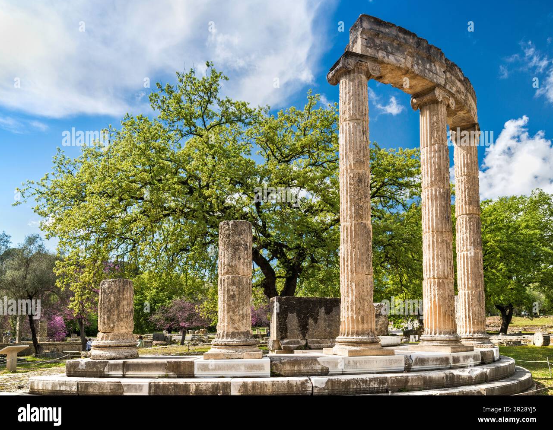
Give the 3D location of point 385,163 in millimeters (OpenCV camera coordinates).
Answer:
(5333, -2534, 21891)

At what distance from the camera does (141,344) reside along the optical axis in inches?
1327

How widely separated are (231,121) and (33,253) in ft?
54.6

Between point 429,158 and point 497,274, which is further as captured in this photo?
point 497,274

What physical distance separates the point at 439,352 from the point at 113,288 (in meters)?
8.38

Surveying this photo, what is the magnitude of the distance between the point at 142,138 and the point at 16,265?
13.9 m

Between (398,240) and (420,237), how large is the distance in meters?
1.62

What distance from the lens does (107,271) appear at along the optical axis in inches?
782

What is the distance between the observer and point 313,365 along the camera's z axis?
9001 millimetres

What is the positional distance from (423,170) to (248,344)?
25.3 feet

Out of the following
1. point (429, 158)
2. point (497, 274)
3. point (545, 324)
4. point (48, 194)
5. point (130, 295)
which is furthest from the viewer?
point (545, 324)

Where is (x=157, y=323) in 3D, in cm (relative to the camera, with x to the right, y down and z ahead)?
(-1251, 1131, 4686)

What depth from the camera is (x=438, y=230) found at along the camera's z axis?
1295 centimetres

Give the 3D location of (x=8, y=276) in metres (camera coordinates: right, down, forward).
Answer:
(-15.83, 3.62, 26.45)

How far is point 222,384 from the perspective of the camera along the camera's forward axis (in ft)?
27.0

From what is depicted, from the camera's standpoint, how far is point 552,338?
2997 cm

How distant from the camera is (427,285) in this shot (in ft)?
42.2

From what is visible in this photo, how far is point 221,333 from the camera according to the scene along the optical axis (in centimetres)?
950

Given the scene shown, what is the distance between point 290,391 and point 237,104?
1706 centimetres
